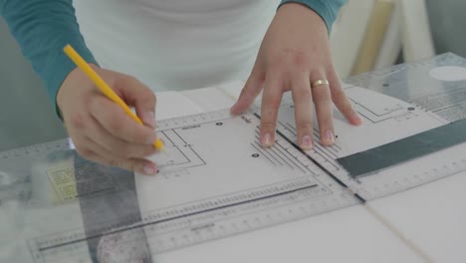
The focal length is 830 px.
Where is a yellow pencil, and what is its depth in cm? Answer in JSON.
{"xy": [105, 87], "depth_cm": 82.8}
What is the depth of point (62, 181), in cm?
89.9
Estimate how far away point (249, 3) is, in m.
1.221
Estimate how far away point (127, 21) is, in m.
1.193
